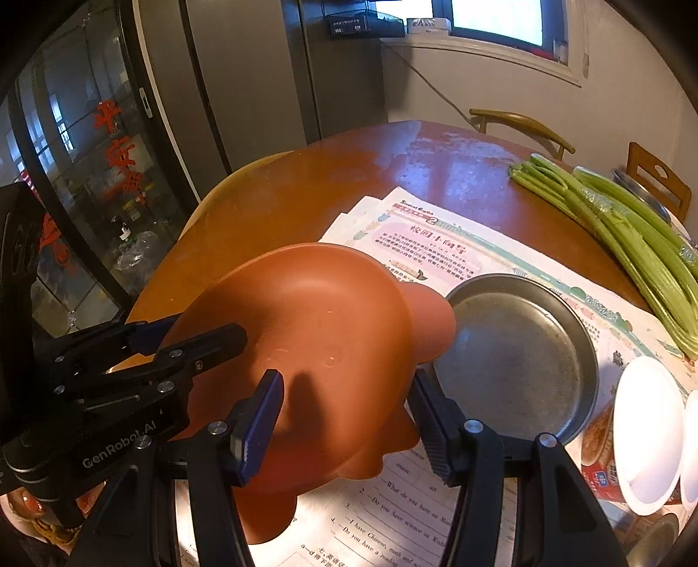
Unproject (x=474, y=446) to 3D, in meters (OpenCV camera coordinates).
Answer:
(0.038, 0.042, 0.064)

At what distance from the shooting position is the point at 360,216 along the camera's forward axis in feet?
0.903

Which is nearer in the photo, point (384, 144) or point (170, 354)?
point (170, 354)

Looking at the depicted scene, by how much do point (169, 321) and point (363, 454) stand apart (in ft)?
0.442

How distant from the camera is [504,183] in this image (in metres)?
0.316

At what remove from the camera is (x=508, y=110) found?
77.6cm

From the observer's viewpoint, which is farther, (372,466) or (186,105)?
(186,105)

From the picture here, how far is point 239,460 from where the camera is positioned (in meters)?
0.064

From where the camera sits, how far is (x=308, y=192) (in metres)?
0.322

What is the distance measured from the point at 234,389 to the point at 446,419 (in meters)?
0.114

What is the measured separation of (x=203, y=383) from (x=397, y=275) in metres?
0.167

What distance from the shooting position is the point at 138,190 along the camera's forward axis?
1.094 m

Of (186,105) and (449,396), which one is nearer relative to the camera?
(449,396)

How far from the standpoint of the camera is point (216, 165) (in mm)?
1027

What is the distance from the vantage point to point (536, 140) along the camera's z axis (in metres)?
0.794

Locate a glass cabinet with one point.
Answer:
(87,196)

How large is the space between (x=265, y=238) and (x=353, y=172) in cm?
17.2

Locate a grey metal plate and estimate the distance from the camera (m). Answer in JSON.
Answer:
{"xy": [515, 344], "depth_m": 0.169}

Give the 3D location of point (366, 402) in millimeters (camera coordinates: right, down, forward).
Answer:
(9, 45, 118)
